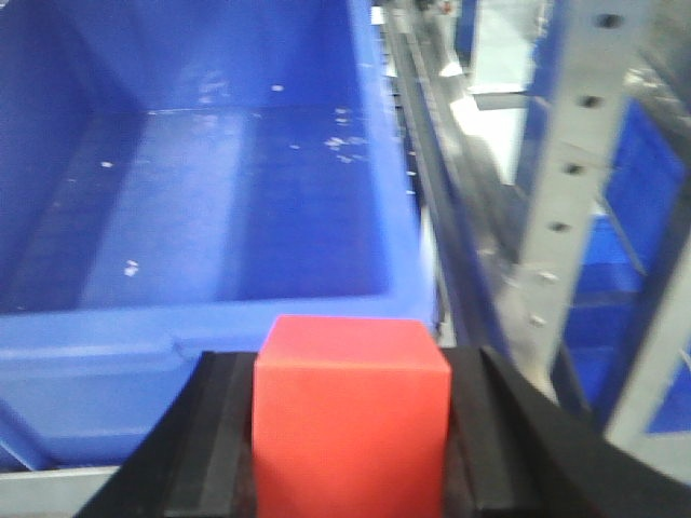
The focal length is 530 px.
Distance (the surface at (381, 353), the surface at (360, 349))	4 millimetres.
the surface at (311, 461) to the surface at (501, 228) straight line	431 millimetres.
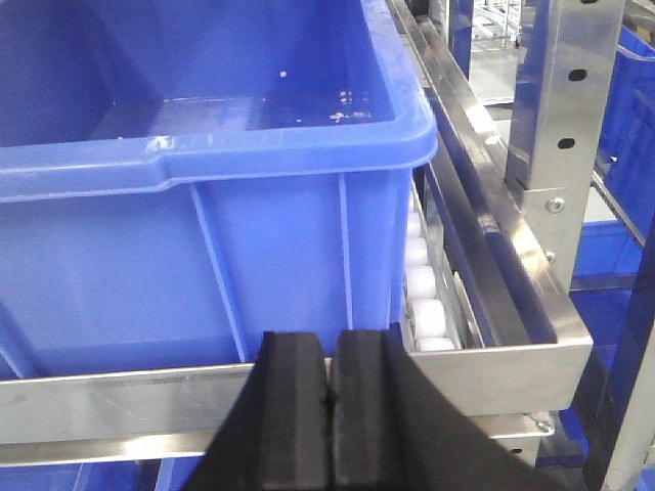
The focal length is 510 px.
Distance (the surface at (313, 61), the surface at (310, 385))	608 millimetres.
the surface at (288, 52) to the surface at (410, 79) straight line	423 millimetres.
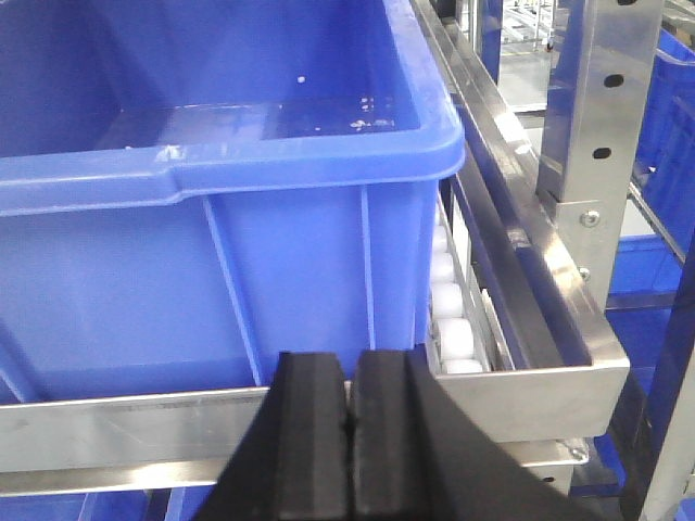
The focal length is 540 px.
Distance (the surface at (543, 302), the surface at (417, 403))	302 millimetres.
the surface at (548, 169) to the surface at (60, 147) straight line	454 millimetres.
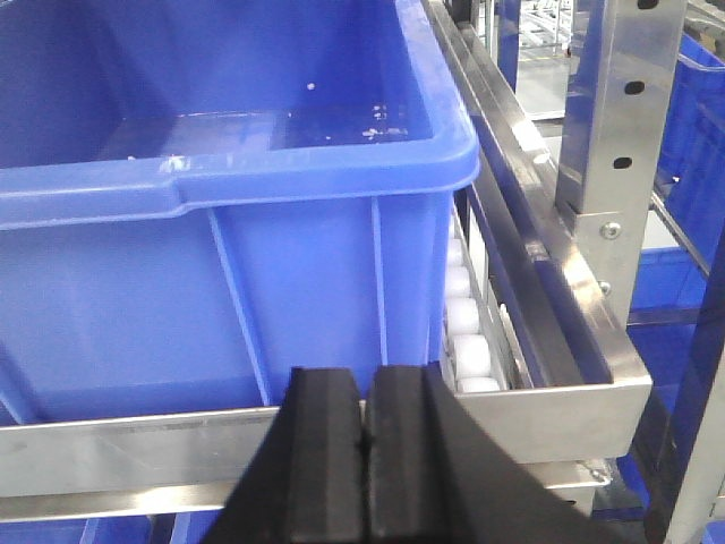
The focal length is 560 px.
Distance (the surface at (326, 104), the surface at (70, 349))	461 millimetres.
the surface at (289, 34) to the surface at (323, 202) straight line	454 millimetres.
